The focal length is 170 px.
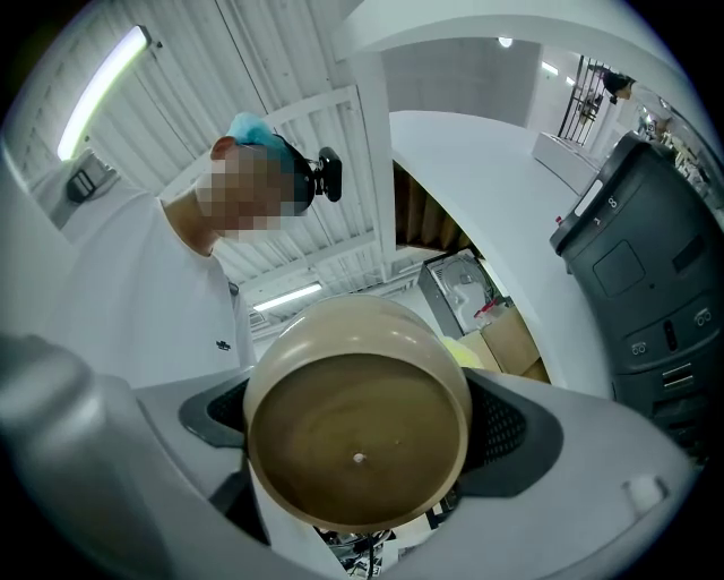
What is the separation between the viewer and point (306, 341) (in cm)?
6.2

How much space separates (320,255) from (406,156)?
1.660 m

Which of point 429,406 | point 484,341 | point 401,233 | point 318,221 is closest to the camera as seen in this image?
point 429,406

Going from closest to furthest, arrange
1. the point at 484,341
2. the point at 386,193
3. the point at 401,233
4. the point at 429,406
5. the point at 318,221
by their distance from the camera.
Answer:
the point at 429,406
the point at 484,341
the point at 386,193
the point at 318,221
the point at 401,233

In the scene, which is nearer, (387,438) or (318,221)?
(387,438)

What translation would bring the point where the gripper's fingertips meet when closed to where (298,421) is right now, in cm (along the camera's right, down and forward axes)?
(-1.9, 0.4, -4.8)

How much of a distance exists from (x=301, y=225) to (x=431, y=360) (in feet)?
7.096

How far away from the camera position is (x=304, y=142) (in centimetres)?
117.3

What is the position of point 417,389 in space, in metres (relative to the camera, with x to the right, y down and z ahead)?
(0.023, 0.040, 0.060)

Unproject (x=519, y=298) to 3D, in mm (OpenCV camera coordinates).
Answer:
(681, 48, 577)

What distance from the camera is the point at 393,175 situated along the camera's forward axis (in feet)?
4.691

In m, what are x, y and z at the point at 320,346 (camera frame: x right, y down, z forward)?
(-0.015, 0.021, 0.059)

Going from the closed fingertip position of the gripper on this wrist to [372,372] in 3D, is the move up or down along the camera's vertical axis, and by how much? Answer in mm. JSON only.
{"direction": "up", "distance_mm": 21}

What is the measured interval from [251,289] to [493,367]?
2.893m

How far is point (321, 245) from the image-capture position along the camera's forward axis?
2.328 metres

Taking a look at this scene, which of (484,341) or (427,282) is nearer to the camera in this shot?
(484,341)

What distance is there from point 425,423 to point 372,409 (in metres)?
0.025

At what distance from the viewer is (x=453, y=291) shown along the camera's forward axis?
148.0 centimetres

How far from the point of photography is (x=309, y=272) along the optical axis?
2206mm

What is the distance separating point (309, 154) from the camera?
4.206 feet

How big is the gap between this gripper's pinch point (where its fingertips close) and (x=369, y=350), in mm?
59

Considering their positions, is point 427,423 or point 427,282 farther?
point 427,282

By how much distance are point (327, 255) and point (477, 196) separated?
1.966m

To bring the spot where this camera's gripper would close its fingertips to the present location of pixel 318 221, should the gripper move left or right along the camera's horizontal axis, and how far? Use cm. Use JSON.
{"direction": "left", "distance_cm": 50.5}

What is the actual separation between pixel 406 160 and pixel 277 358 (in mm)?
1489

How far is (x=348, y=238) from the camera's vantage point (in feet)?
7.816

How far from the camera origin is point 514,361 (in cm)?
54.4
